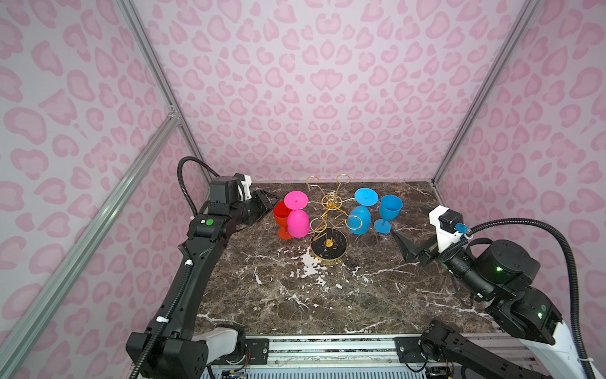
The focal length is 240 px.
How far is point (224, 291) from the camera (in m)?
0.878
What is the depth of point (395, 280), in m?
0.899
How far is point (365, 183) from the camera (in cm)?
122.3
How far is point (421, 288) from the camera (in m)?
0.878
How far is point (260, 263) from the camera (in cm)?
94.4
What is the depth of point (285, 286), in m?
0.883
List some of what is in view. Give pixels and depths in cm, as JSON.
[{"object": "pink plastic wine glass", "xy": [298, 226], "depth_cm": 86.6}, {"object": "gold wire glass rack", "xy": [328, 243], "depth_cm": 97.4}]
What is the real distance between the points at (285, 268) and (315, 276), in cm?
12.3
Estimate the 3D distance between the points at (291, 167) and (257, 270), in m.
0.530
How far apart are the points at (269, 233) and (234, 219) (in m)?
0.493
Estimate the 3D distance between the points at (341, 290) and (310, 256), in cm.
18.0
